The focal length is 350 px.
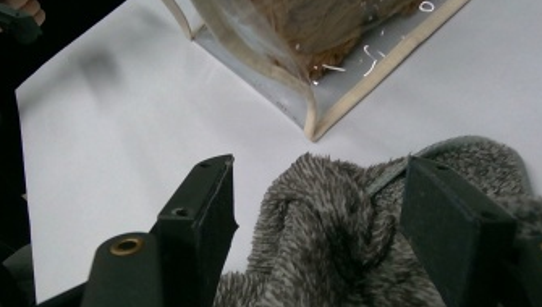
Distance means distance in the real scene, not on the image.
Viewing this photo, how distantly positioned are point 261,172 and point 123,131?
0.18 m

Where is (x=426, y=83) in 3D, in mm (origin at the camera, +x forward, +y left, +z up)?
(214, -97, 44)

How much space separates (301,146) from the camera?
0.23 m

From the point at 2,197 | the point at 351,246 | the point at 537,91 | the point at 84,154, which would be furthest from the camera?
the point at 2,197

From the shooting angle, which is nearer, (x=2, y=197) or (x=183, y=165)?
(x=183, y=165)

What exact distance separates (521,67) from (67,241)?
13.50 inches

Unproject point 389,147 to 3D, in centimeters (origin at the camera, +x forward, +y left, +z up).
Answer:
(20.0, -6.8, 0.3)

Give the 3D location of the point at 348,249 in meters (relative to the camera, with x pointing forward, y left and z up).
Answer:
(0.157, -0.035, -0.043)

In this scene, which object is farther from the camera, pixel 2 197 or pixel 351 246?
pixel 2 197

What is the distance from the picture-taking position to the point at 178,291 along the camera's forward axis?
0.243 ft

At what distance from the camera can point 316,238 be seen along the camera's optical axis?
0.502 feet

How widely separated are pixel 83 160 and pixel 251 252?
0.25 metres

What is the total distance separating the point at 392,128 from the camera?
207 millimetres

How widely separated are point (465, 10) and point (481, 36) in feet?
0.10

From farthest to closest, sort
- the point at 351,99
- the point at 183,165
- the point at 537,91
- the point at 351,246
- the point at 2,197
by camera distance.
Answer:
the point at 2,197
the point at 183,165
the point at 351,99
the point at 537,91
the point at 351,246

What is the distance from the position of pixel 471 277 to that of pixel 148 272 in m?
0.06

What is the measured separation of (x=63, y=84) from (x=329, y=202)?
0.48 meters

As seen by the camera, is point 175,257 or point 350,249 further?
point 350,249

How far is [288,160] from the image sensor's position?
23.2 centimetres

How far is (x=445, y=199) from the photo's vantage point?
77 millimetres

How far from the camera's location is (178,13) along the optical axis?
0.38 m

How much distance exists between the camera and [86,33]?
0.59 m

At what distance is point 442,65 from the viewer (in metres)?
0.22
